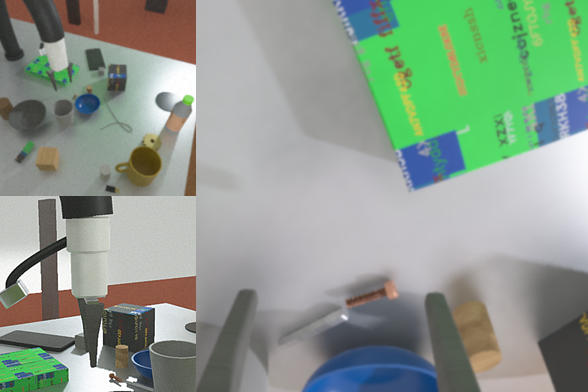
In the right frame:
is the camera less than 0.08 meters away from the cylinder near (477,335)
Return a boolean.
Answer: False
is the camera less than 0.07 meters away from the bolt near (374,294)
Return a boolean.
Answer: False
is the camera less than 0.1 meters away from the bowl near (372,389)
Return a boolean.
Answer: False
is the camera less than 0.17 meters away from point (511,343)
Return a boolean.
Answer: False
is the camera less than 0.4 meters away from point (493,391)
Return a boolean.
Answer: True
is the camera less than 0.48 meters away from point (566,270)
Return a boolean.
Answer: True
